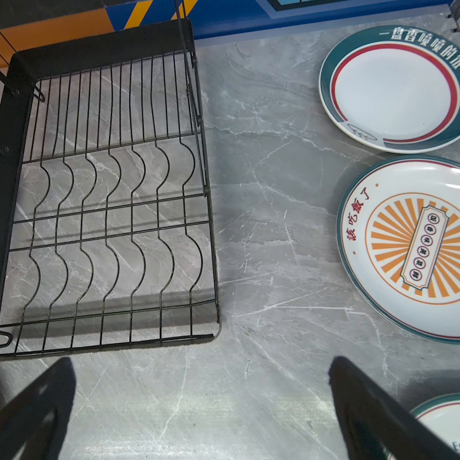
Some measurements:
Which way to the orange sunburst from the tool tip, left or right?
right
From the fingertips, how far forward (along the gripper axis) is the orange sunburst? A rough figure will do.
0.20 m
